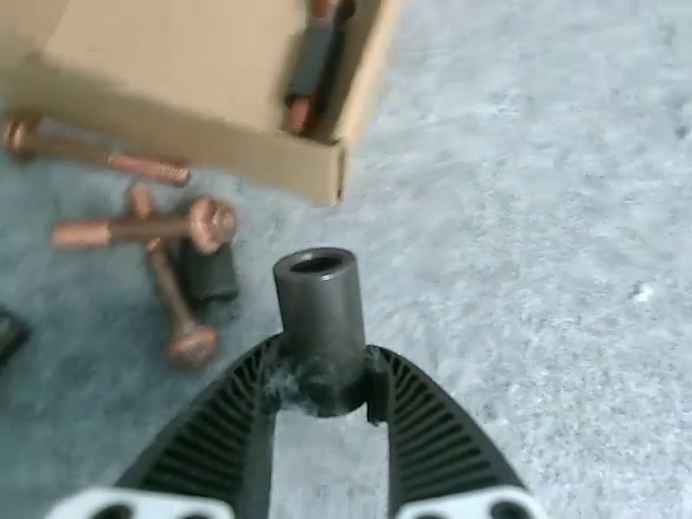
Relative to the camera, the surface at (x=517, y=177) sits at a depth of 8.4 in.
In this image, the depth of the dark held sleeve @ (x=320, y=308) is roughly 4.1 in.
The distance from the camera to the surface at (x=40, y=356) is 7.1 in.
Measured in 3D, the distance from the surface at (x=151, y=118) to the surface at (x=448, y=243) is 4.8 in.
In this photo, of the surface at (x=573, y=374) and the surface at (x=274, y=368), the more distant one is the surface at (x=573, y=374).
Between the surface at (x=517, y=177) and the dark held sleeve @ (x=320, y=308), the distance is 5.7 in.
